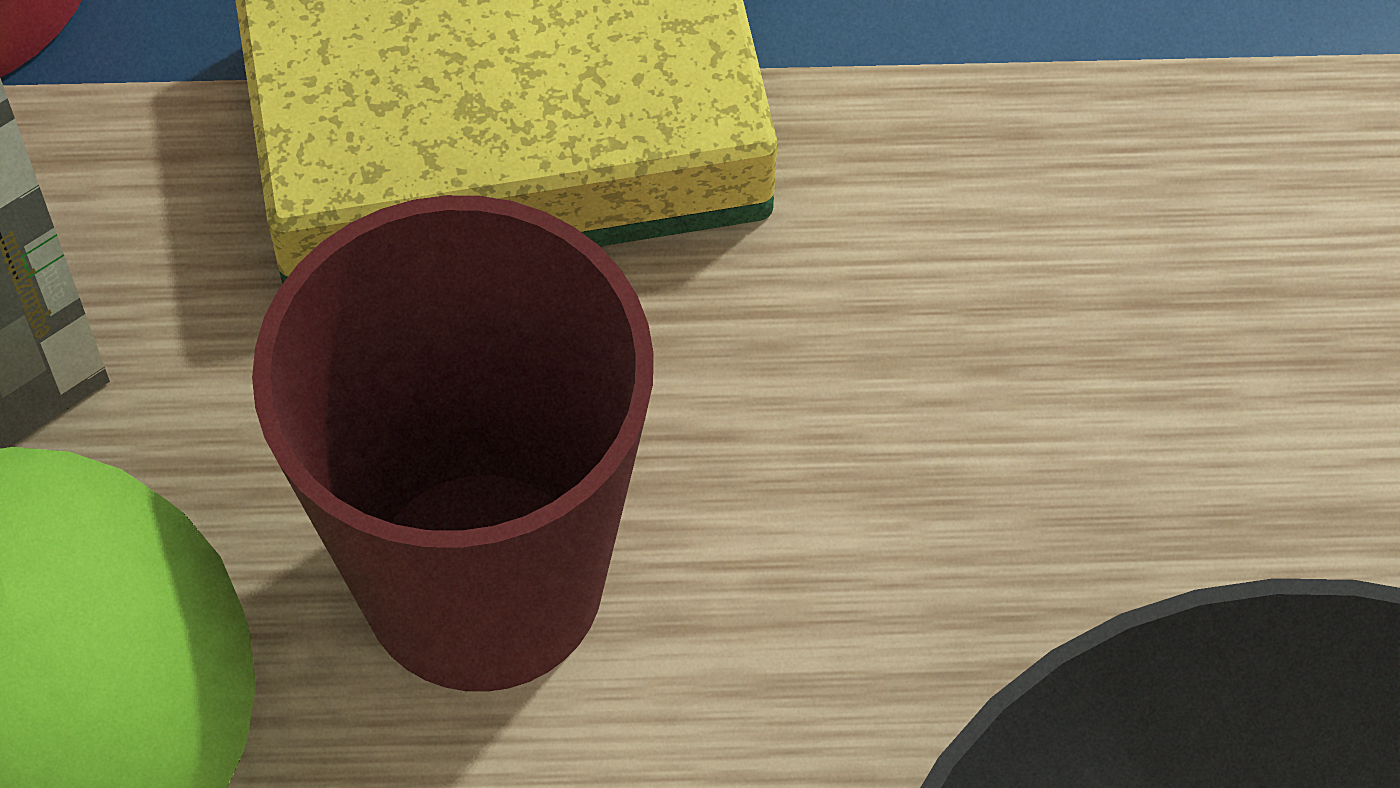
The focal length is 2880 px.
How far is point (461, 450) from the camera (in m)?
0.55
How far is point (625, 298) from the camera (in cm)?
48.4
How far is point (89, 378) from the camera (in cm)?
56.6
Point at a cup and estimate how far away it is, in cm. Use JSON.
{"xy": [460, 427], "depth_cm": 54.5}
